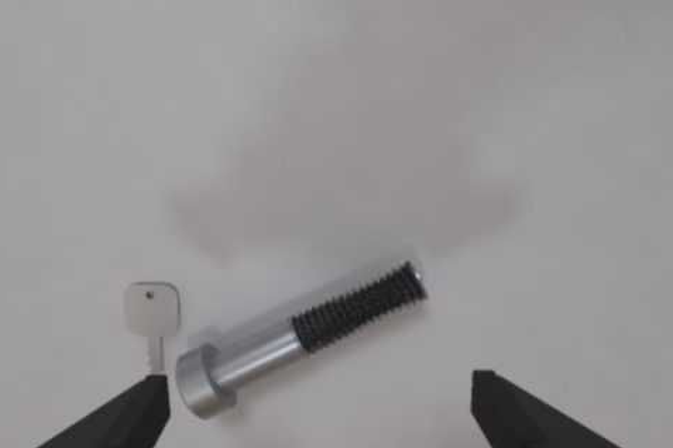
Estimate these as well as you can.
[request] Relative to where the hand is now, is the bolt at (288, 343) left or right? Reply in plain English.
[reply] For alignment with the bolt at (288, 343), the direction of travel is left.
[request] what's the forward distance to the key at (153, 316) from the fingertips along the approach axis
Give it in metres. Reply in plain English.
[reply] The remaining forward travel before the fingers are even with the key at (153, 316) is 0.087 metres.
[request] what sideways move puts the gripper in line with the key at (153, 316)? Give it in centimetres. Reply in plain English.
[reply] In the left-right direction, the key at (153, 316) is displaced from the claw by 7.6 centimetres left.
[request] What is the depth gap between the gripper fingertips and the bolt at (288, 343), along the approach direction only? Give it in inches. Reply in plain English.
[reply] The bolt at (288, 343) lies ahead of the gripper tips, along the gripper axis, by 2.6 inches.
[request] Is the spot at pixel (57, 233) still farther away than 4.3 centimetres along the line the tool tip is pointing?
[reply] yes
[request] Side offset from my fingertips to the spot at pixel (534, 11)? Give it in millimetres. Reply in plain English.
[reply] To line the gripper up with the spot at pixel (534, 11), it needs to move 91 millimetres right.
